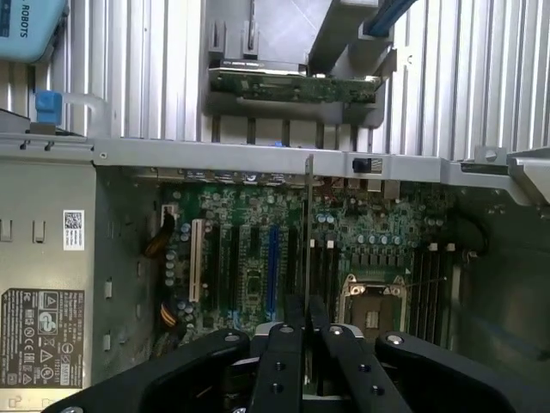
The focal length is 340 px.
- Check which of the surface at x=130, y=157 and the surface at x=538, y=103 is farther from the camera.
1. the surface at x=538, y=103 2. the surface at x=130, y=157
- 1
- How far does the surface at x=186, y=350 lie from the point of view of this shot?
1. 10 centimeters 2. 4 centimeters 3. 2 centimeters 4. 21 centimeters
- 1
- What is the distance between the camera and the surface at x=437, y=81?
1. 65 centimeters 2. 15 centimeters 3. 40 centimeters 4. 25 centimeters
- 3
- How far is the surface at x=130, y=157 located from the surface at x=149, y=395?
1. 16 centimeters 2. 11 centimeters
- 1
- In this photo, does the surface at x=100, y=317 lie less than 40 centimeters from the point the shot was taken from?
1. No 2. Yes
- 2
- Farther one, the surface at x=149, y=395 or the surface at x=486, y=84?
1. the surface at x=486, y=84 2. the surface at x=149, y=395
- 1
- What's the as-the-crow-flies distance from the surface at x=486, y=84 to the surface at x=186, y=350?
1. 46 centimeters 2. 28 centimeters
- 1
